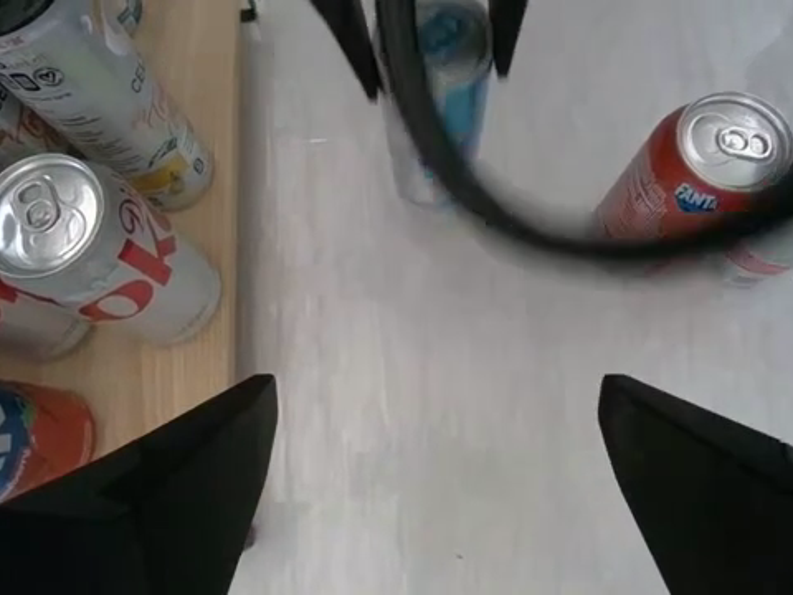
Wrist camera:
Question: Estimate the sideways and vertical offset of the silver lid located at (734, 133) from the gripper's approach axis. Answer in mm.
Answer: right 157mm and up 45mm

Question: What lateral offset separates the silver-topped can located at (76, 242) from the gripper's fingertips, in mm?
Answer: left 132mm

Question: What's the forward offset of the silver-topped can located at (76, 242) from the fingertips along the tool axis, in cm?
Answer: about 10.8cm

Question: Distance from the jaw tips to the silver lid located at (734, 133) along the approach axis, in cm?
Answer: about 17.2cm

